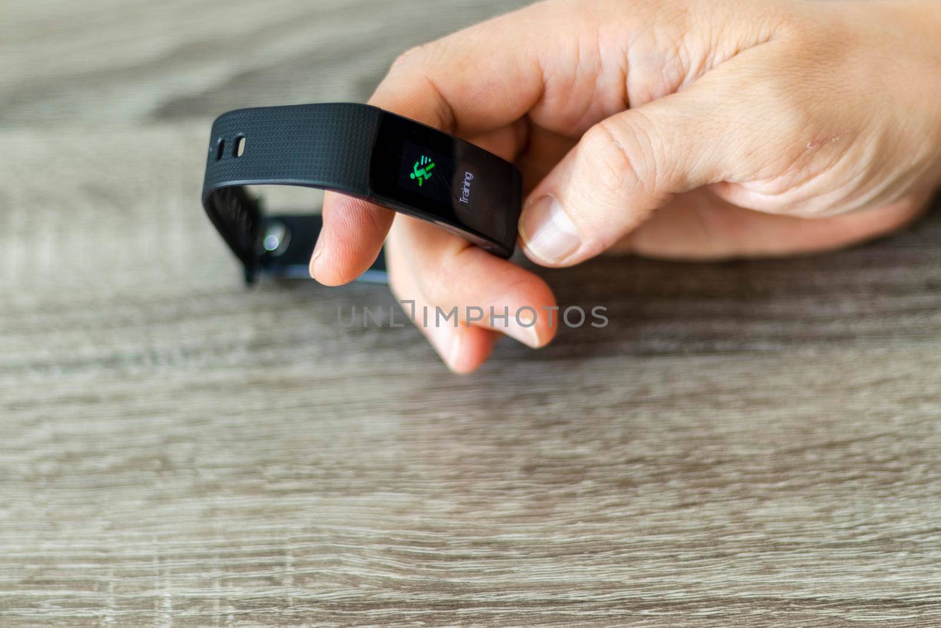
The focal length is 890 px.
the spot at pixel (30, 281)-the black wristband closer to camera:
the black wristband
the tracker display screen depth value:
8.6 inches
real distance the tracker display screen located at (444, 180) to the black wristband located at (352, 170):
1.0 inches
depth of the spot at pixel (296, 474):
9.5 inches
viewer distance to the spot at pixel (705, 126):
8.6 inches
